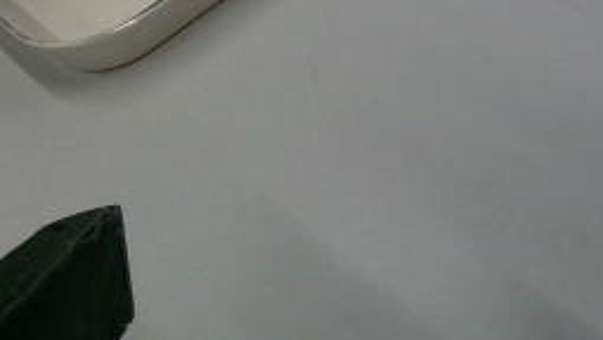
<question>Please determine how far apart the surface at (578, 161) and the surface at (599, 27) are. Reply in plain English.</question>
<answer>Straight line: 56 mm.</answer>
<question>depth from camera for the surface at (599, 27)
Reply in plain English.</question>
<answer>Somewhere near 160 mm.</answer>
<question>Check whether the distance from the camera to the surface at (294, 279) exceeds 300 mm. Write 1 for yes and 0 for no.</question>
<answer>0</answer>
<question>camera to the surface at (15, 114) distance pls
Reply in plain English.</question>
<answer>The camera is 181 mm from the surface at (15, 114).</answer>
